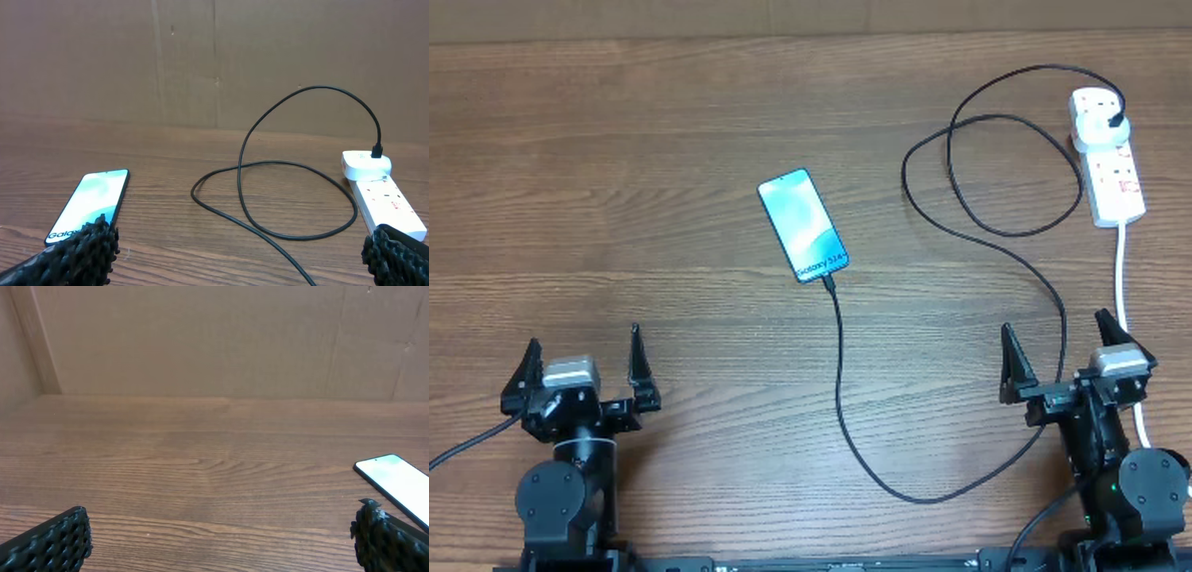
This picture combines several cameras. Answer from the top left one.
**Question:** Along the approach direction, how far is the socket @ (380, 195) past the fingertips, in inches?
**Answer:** About 9.1 in

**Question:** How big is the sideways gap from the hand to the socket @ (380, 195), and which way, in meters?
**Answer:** Right: 0.189 m

